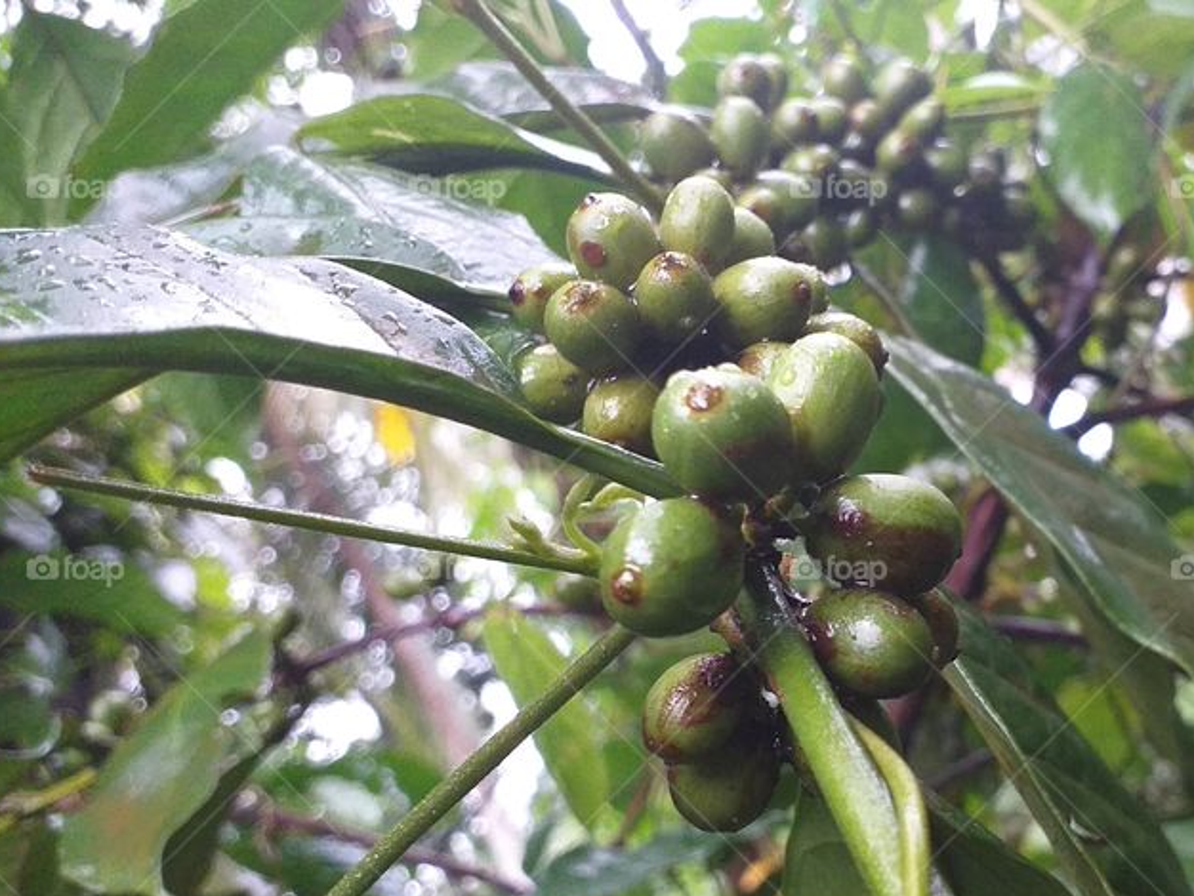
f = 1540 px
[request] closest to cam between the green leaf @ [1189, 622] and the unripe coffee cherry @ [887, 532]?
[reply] unripe coffee cherry
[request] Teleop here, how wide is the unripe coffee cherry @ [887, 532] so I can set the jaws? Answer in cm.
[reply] 1.1
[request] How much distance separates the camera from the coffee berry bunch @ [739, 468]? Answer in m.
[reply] 0.140
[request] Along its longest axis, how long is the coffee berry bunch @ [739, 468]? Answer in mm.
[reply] 60
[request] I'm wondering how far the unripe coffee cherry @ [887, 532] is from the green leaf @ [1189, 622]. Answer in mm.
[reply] 84
